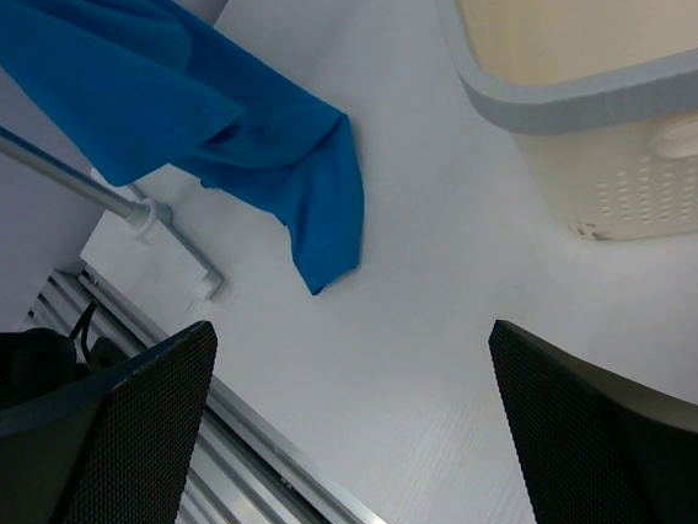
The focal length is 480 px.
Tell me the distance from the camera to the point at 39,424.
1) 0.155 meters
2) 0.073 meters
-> 2
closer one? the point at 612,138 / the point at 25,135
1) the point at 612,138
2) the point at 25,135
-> 1
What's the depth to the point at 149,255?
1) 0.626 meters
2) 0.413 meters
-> 1
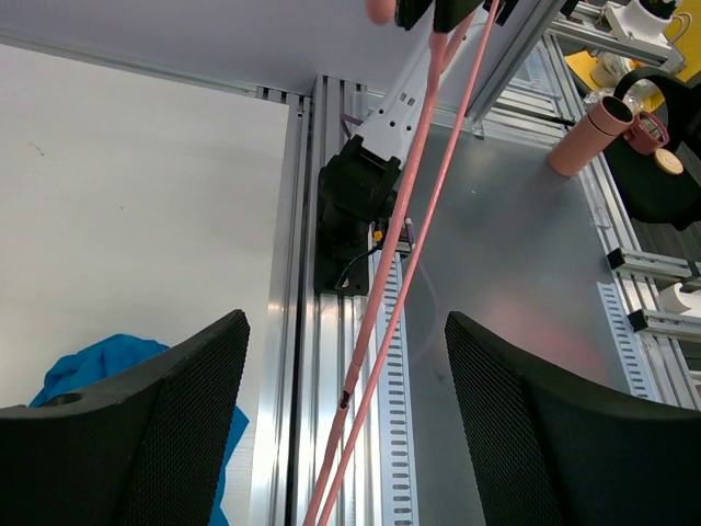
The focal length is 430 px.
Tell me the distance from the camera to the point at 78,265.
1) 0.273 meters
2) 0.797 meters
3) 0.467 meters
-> 3
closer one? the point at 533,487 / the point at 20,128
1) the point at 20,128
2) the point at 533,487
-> 2
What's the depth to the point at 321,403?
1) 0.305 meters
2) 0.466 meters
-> 2
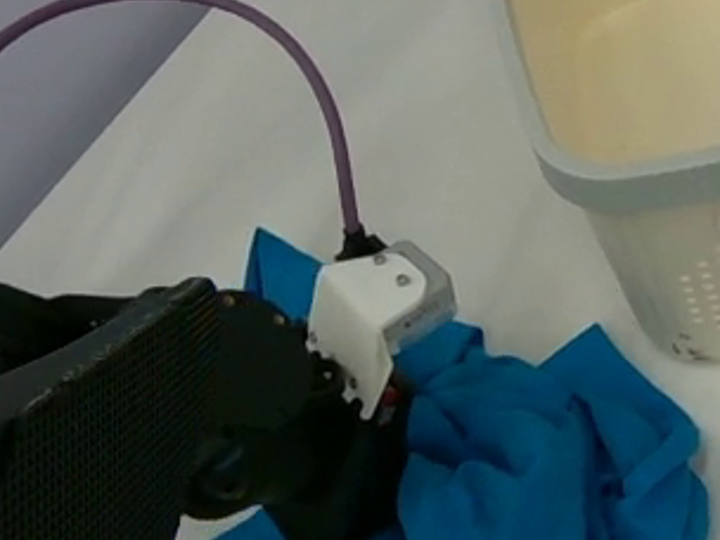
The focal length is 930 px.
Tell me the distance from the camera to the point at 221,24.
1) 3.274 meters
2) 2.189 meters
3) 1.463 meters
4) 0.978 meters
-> 4
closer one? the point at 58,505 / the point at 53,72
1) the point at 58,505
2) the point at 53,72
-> 1
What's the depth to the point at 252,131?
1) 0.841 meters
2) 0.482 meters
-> 1
